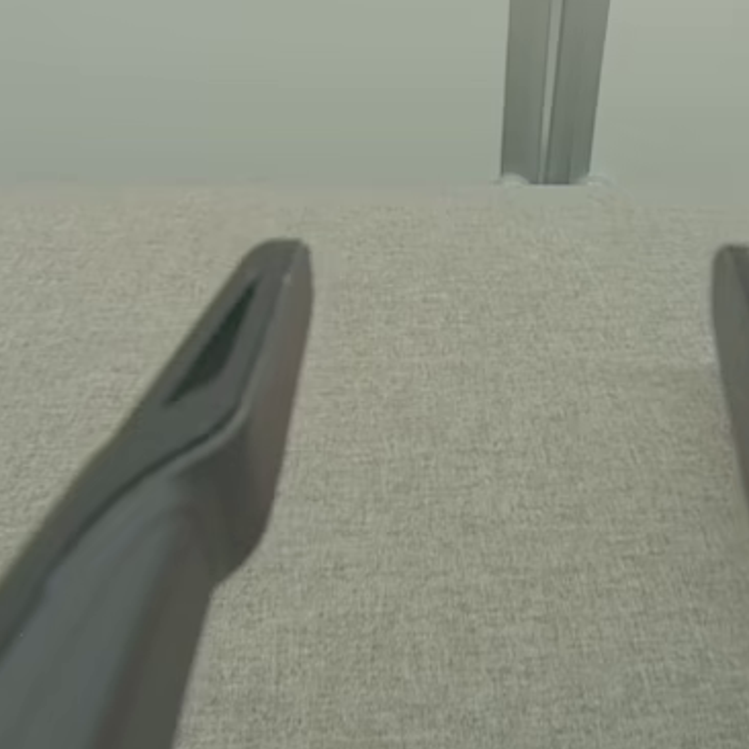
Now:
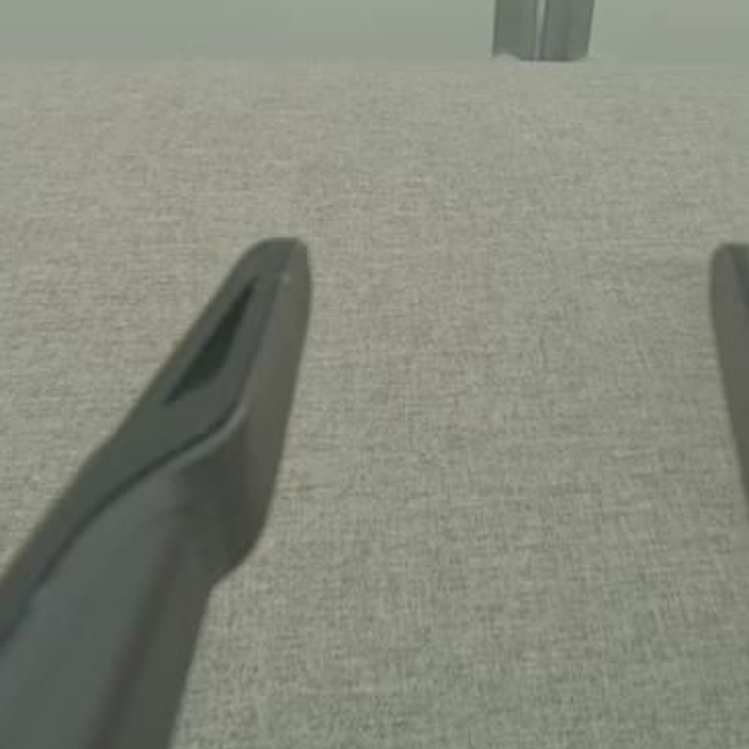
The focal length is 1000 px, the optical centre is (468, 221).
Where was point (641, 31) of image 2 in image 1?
[639, 152]
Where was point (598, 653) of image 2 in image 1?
[593, 709]
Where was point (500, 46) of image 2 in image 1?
[507, 170]
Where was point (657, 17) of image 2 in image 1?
[654, 138]
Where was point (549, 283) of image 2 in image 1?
[551, 388]
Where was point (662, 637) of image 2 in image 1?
[647, 695]
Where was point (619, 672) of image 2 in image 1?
[610, 724]
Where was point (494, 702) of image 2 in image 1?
out of view
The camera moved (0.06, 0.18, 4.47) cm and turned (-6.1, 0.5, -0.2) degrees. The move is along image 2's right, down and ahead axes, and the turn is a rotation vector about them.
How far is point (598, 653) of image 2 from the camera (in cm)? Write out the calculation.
In image 1: (593, 709)
Lens distortion: small
Corrected for the turn = (593, 709) rotated by (6.1, -0.5, 0.2) degrees = (577, 583)
Disparity in y = 583 - 653 = -70 px
Pixels from centre = 583 - 221 = 362 px
Depth = (focal length · move down - pixels from centre · move ahead) / disparity = (1000 · 0.18 - 362 · 4.47) / (-70) = (180 - 1618.14) / (-70) = -1438.14 / (-70) = 20.5 cm
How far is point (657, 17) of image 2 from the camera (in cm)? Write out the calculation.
In image 1: (654, 138)
Lens distortion: small
Corrected for the turn = (654, 138) rotated by (6.1, -0.5, 0.2) degrees = (648, 30)
Disparity in y = 30 - 17 = 13 px
Pixels from centre = 30 - 221 = -191 px
Depth = (focal length · move down - pixels from centre · move ahead) / disparity = (1000 · 0.18 - (-191) · 4.47) / 13 = (180 - (-853.77)) / 13 = 1033.77 / 13 = 79.5 cm
